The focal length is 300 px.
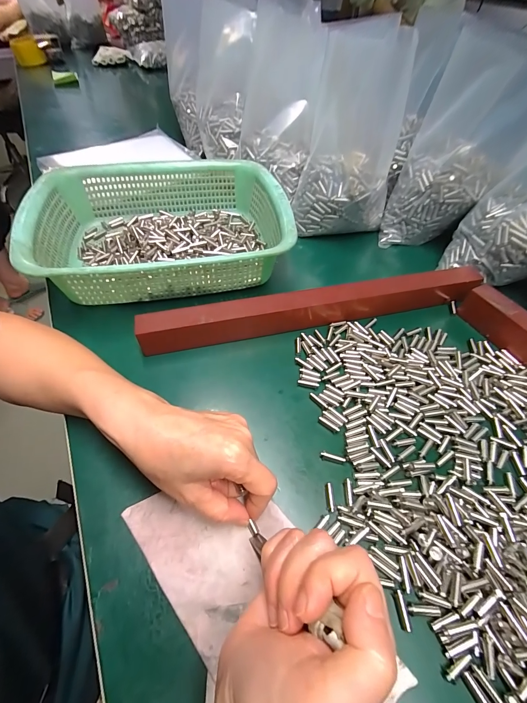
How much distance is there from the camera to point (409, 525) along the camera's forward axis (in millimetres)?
223

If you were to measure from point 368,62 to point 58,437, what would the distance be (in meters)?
1.005

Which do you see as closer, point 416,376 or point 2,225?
point 416,376

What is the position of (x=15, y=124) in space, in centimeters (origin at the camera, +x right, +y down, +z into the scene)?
(-135.5, -123.9, 163.7)

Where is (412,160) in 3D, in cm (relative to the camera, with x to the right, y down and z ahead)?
(20.6, -26.4, 41.5)

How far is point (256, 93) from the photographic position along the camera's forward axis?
489 mm

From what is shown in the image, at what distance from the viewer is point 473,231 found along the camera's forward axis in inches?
14.72

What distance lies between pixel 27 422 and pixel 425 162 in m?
1.009

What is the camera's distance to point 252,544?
0.720ft

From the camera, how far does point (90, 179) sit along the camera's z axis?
40.3 cm

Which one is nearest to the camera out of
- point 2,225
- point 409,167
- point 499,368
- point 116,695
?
point 116,695

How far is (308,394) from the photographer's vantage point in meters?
0.298

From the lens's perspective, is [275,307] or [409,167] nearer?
[275,307]

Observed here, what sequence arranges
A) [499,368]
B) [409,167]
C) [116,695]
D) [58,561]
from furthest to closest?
1. [409,167]
2. [499,368]
3. [58,561]
4. [116,695]

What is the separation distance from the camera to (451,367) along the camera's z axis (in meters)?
0.318

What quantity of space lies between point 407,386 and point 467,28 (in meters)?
0.402

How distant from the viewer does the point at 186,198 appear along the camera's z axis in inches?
17.86

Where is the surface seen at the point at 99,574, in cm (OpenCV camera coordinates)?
(-11.4, 15.4, 20.8)

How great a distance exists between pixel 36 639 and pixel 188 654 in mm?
125

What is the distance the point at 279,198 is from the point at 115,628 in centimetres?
43.5

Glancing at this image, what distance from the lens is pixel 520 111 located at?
1.044ft

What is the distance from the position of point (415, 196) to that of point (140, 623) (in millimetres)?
531

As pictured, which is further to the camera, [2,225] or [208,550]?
[2,225]
